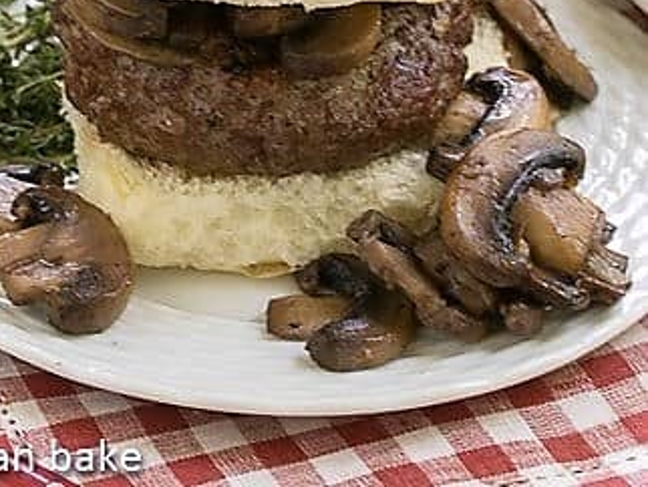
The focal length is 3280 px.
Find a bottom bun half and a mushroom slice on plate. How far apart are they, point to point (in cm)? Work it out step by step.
Bottom bun half: at (252, 202), depth ≈ 63.1 cm
Mushroom slice on plate: at (514, 228), depth ≈ 61.2 cm
Offset across the image ≈ 4.8 cm
Depth offset = 63.1 − 61.2 = 1.9 cm
Total distance = √(offset across the image² + depth offset²) = √(4.8² + 1.9²) = 5.2 cm
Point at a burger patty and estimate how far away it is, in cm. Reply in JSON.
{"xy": [270, 99], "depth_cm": 62.2}
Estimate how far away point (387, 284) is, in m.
0.615
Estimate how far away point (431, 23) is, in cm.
63.9
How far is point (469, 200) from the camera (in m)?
0.614
